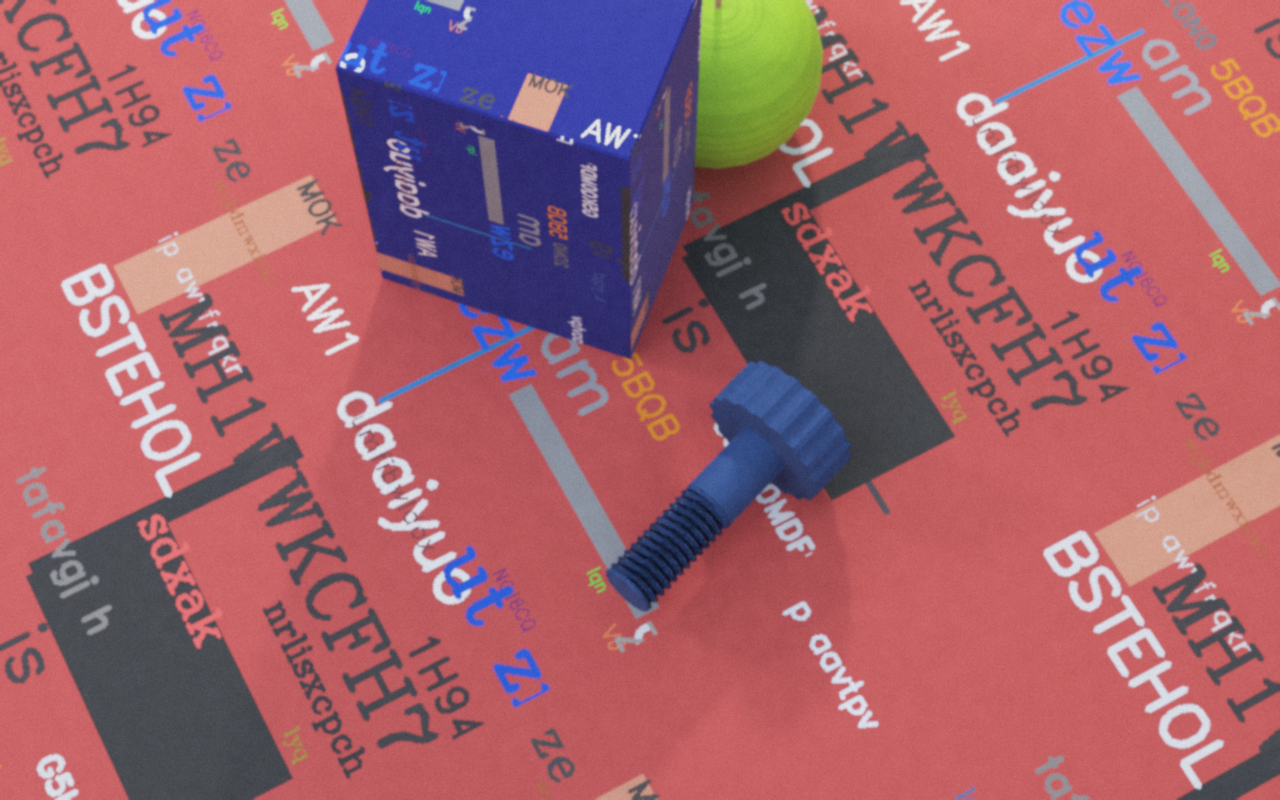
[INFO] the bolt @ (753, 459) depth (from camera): 31 in.
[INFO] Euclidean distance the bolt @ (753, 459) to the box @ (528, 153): 5 in.
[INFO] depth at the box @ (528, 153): 28 in.
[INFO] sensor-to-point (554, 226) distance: 30 in.
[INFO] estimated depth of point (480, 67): 28 in.
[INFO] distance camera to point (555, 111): 28 in.
